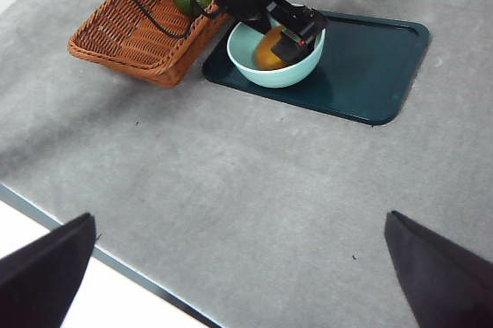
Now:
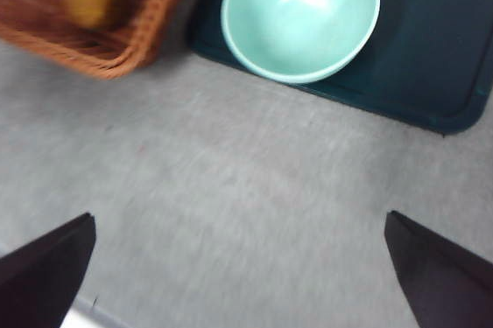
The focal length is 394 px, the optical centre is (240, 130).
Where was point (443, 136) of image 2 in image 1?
[372, 126]
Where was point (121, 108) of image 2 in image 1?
[148, 111]
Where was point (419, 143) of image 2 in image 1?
[354, 129]
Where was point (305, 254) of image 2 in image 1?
[268, 200]
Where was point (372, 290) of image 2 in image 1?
[315, 224]
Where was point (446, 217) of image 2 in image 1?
[371, 174]
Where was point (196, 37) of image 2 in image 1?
[209, 69]
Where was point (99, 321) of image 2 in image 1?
[98, 255]
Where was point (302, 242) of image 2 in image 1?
[267, 193]
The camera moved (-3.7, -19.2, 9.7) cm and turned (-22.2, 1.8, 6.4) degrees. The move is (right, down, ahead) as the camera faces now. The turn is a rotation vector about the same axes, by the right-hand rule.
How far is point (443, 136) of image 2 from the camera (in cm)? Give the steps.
In image 1: (372, 126)
Lens distortion: small
With the camera's turn undone = (372, 126) rotated by (22.2, -1.8, -6.4) degrees = (359, -50)
Parallax in y = -50 - 136 = -186 px
Pixels from centre = -50 - 130 = -180 px
Depth = (focal length * move down - pixels from centre * move ahead) / parallax = (394 * (-19.2) - (-180) * 9.7) / (-186) = (-7564.8 - (-1746)) / (-186) = -5818.8 / (-186) = 31.3 cm
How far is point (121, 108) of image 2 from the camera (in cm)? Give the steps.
In image 1: (148, 111)
Lens distortion: small
With the camera's turn undone = (148, 111) rotated by (22.2, -1.8, -6.4) degrees = (114, -41)
Parallax in y = -41 - 108 = -149 px
Pixels from centre = -41 - 130 = -171 px
Depth = (focal length * move down - pixels from centre * move ahead) / parallax = (394 * (-19.2) - (-171) * 9.7) / (-149) = (-7564.8 - (-1658.7)) / (-149) = -5906.1 / (-149) = 39.6 cm
